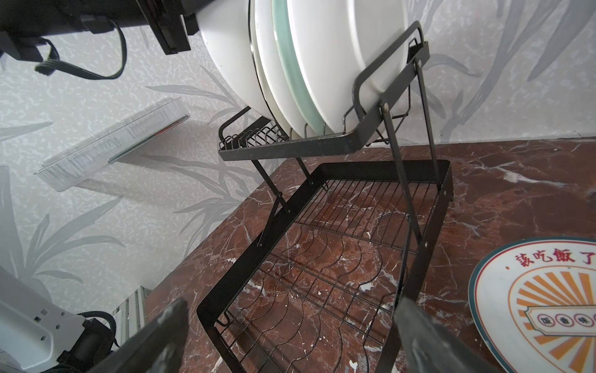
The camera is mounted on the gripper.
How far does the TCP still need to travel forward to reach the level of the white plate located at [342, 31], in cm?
13.0 cm
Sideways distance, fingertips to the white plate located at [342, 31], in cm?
Right: 3.8 cm
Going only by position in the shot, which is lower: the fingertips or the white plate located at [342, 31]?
The fingertips
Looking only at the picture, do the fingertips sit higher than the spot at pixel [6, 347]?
Yes
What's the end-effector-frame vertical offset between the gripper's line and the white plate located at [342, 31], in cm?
Up: 11.6 cm
